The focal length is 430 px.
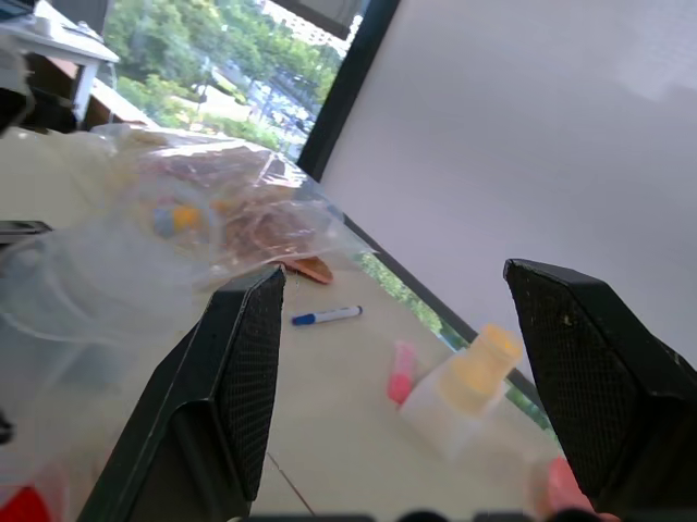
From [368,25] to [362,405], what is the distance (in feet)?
2.33

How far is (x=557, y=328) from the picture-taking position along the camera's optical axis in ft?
0.26

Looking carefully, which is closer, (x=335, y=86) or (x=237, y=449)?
(x=237, y=449)

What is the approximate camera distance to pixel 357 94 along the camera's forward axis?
866 mm

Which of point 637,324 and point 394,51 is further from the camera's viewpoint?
point 394,51

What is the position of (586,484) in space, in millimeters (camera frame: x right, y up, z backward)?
(40, -37, -70)

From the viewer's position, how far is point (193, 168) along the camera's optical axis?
61.1 cm

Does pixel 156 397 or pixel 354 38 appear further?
pixel 354 38

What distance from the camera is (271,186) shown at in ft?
2.12

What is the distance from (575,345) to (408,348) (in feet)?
1.74

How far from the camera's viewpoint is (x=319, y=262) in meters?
0.65

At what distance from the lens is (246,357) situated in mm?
73

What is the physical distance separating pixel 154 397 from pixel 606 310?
72mm

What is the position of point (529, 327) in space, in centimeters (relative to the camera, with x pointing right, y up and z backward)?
(4.0, -1.5, -9.1)

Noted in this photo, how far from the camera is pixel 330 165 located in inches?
36.32

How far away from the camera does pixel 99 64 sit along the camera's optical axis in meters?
1.01

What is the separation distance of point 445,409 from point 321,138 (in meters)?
0.63

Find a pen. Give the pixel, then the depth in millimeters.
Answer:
(326, 317), 563 millimeters
